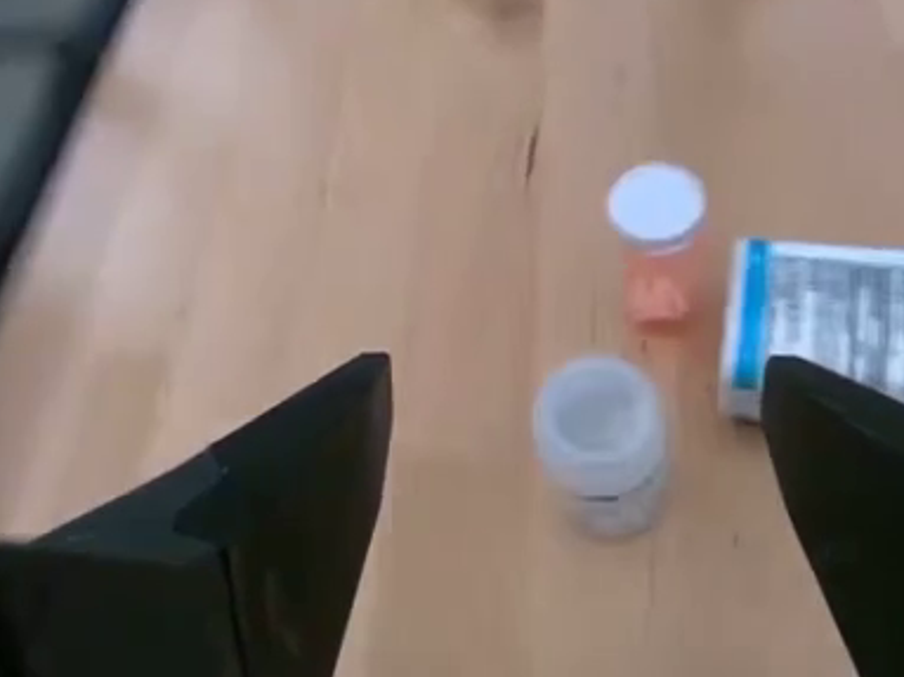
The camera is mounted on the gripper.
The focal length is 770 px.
**If the white cap at column 654, row 206 stays put and the white bottle at column 874, row 312 is nudged so they separate, which way is the white bottle at column 874, row 312 nudged, right or left, as the camera sees it?**
right

**Would a robot be mistaken if it reported that the white cap at column 654, row 206 appears left of the white bottle at column 874, row 312 in the camera image?**
no

**If a scanner read this picture from top to bottom, which of the white bottle at column 874, row 312 or the white cap at column 654, row 206 would get scanned first?**
the white cap

